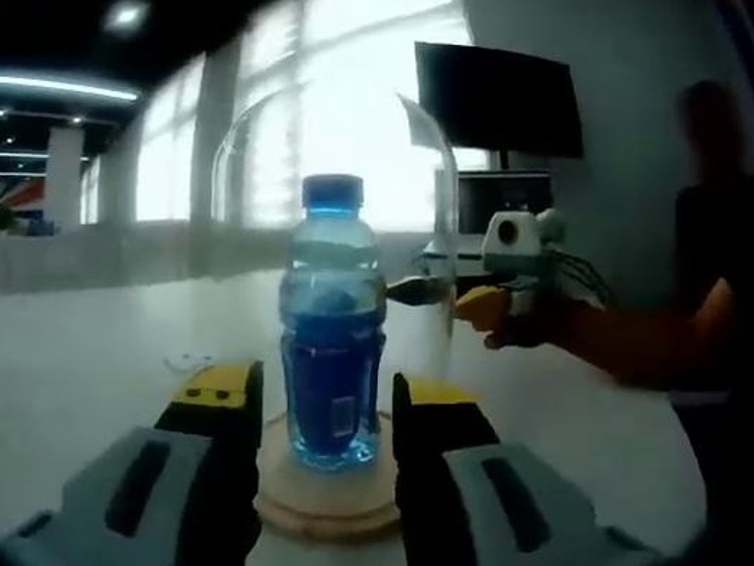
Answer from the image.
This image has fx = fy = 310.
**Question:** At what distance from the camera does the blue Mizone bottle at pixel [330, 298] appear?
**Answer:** 17.0 cm

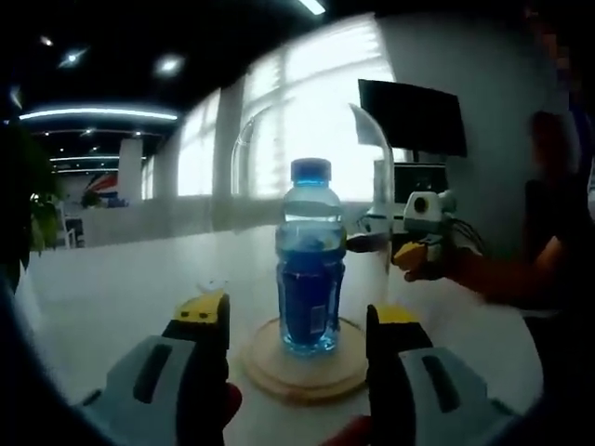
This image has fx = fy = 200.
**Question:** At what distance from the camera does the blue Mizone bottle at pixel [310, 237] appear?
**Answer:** 16.5 cm

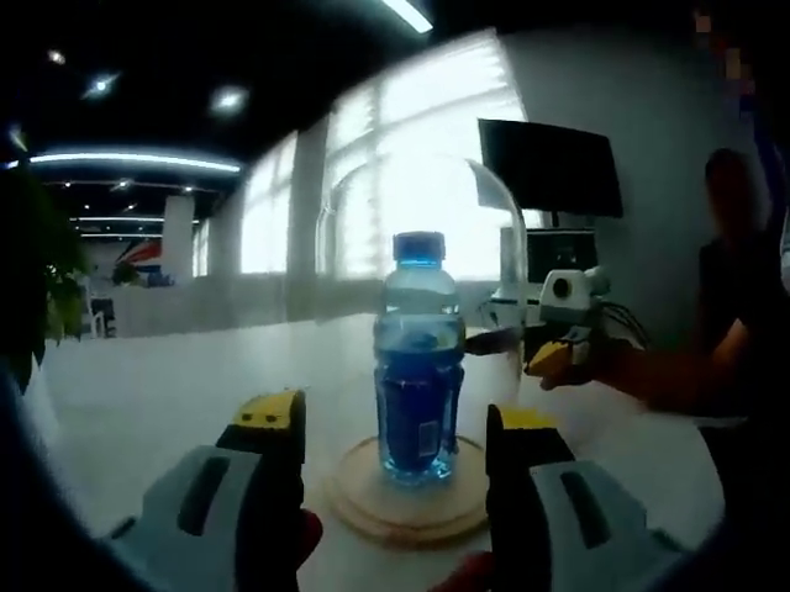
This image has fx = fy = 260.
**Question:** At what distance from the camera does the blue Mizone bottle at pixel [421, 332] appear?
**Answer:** 16.9 cm

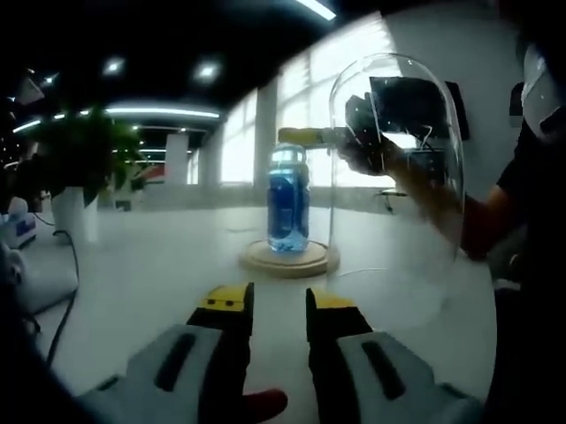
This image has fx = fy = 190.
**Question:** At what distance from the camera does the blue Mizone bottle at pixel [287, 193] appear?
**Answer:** 29.3 cm

